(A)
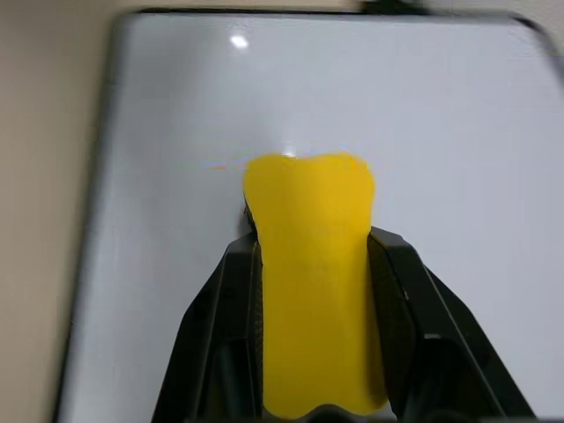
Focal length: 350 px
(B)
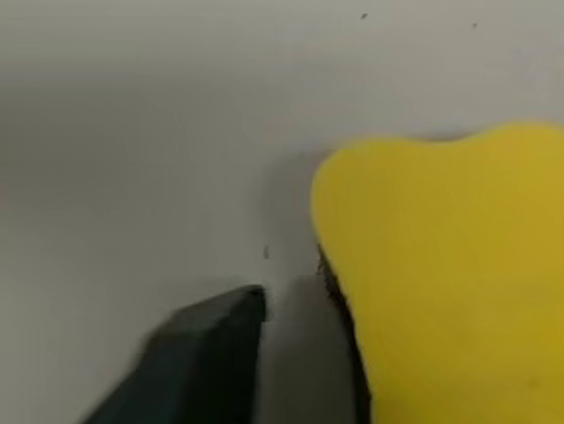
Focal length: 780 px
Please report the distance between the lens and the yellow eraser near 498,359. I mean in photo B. 9 centimetres
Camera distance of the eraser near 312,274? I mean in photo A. 9 centimetres
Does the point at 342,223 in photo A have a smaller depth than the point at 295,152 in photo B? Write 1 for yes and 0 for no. 1
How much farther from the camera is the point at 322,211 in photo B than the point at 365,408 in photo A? 2 centimetres
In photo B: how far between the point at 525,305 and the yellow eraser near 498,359 1 centimetre
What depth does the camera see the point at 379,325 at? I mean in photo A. 8 centimetres
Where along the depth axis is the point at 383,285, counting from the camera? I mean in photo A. 8 centimetres
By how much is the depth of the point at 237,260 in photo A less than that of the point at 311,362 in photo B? 3 centimetres
